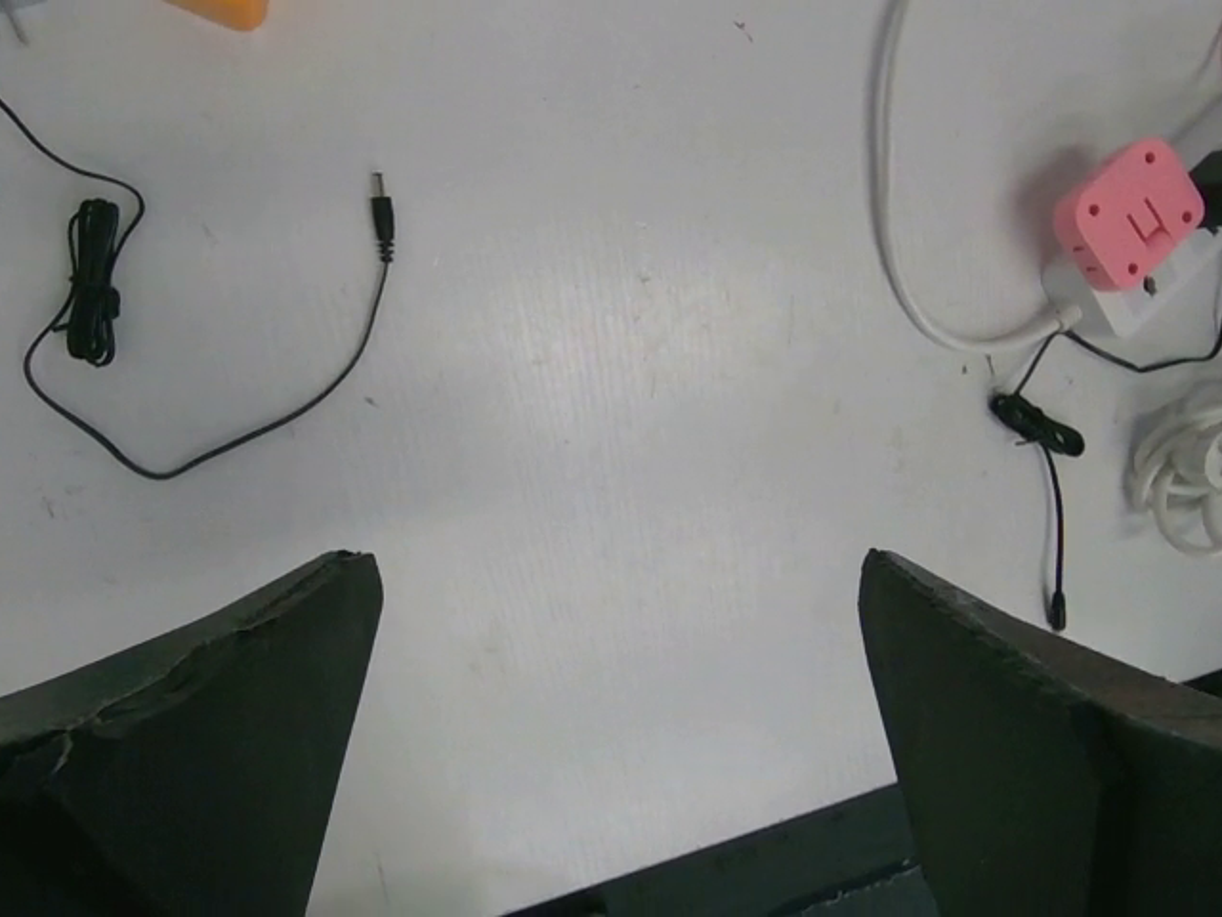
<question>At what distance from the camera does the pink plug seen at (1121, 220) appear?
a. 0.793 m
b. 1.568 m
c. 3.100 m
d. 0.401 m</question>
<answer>d</answer>
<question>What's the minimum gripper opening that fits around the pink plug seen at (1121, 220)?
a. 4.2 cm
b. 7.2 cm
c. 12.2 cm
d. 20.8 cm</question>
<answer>b</answer>
